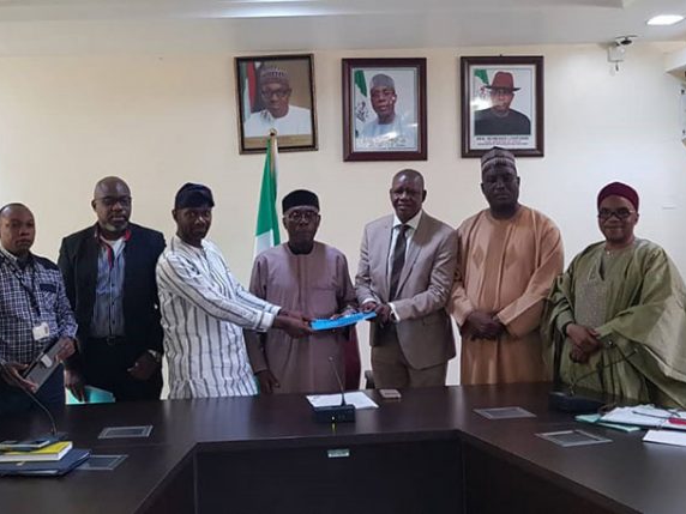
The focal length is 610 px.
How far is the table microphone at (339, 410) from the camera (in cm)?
206.1
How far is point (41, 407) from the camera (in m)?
2.007
